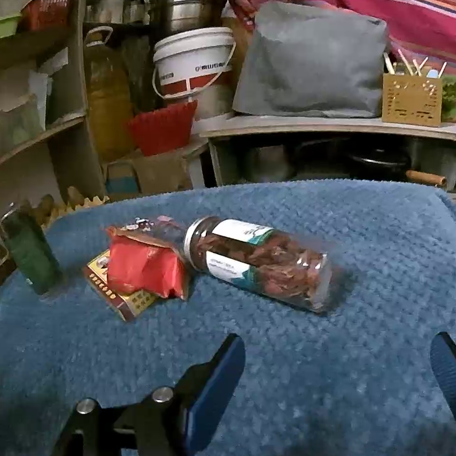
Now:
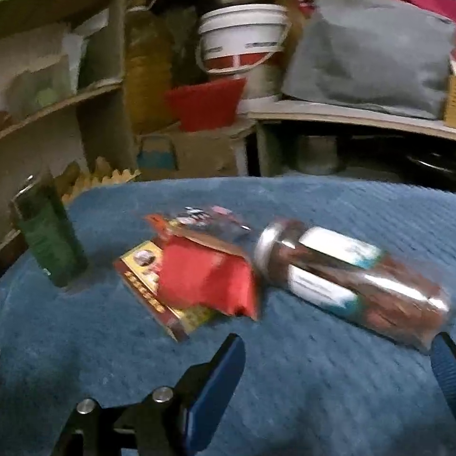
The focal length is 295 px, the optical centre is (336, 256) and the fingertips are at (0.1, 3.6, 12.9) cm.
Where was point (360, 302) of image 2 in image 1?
[256, 273]
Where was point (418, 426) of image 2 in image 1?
[308, 375]
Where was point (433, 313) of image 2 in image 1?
[313, 274]
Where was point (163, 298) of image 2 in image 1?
[113, 287]
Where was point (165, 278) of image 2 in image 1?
[112, 270]
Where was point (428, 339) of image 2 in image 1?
[316, 300]
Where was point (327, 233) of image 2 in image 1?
[234, 222]
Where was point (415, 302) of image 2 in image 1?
[299, 267]
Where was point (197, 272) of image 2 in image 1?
[136, 263]
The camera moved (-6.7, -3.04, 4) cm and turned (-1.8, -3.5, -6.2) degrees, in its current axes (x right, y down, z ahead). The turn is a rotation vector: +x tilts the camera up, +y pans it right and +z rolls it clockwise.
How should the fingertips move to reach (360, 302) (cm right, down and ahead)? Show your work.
Same point in image 1: (256, 273)
Lens distortion: small
Without the rotation = (256, 273) rotated by (1.8, 3.5, 6.2) degrees = (274, 256)
Shift in x = 274 - 360 = -86 px
Pixels from centre = 274 - 336 = -62 px
Depth = (focal length * move right - pixels from centre * move ahead) / shift = (295 * (-6.7) - (-62) * 4) / (-86) = (-1976.5 - (-248)) / (-86) = -1728.5 / (-86) = 20.1 cm
Right of the camera = (x - centre x) * depth / focal length = (360 - 336) * 20.1 / 295 = 1.6 cm
Down from the camera = (y - centre y) * depth / focal length = (302 - 256) * 20.1 / 295 = 3.1 cm
From the fingertips = (right, down, depth) - fingertips = (1.6, 3.1, 20.1) - (0.1, 3.6, 12.9) = (1.5, -0.5, 7.2) cm
Between the fingers? no
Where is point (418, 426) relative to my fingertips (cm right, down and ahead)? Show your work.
Same point in image 1: (308, 375)
Lens distortion: too large to triangulate
Estimated depth ~ 15.1 cm
Right of the camera ~ 5.0 cm
Down from the camera ~ 10.2 cm
From the fingertips = (right, down, depth) - fingertips = (5.0, 10.2, 15.1) - (0.1, 3.6, 12.9) = (4.9, 6.6, 2.2) cm
Between the fingers? no
